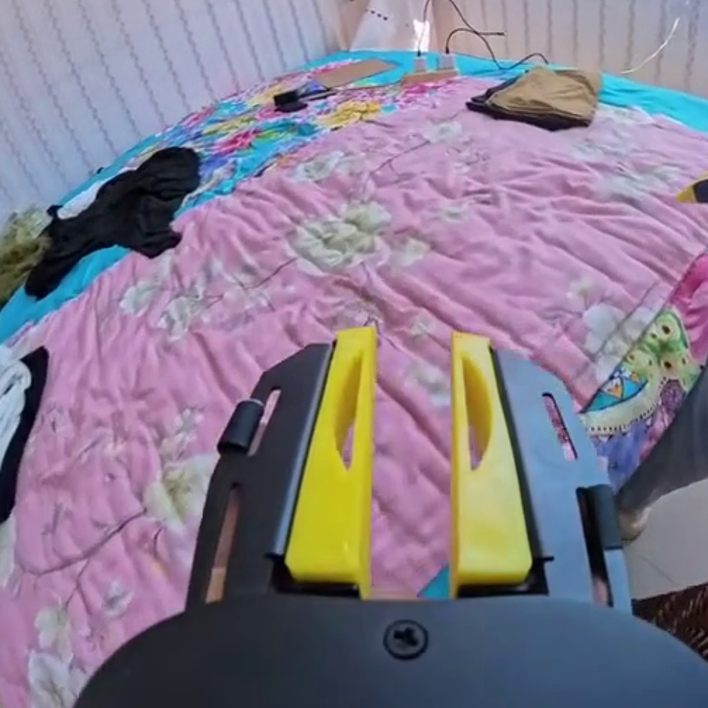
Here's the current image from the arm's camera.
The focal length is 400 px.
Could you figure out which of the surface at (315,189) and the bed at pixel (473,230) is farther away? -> The surface at (315,189)
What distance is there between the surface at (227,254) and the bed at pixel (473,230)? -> 40.6 cm
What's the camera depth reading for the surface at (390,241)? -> 54.5 cm
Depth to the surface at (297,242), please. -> 61.6 cm
